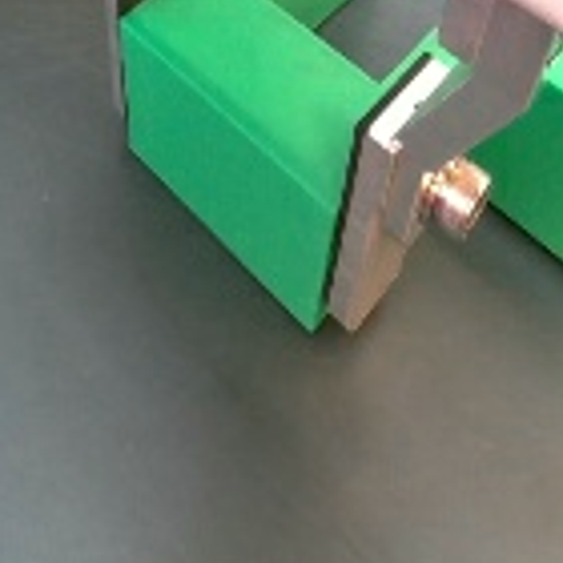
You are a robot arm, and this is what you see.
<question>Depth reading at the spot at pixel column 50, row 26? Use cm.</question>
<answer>18.1</answer>
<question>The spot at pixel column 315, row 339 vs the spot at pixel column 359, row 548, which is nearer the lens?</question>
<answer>spot at pixel column 359, row 548</answer>
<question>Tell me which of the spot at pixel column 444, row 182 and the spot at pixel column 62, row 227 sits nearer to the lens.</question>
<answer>spot at pixel column 444, row 182</answer>
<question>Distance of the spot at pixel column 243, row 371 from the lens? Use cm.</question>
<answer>13.6</answer>
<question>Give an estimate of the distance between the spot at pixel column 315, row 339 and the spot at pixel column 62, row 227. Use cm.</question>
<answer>6.4</answer>
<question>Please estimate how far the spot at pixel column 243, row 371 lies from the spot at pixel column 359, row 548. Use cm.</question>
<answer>3.6</answer>
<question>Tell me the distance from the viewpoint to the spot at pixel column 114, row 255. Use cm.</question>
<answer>14.7</answer>
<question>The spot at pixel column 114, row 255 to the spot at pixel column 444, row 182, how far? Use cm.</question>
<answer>7.5</answer>
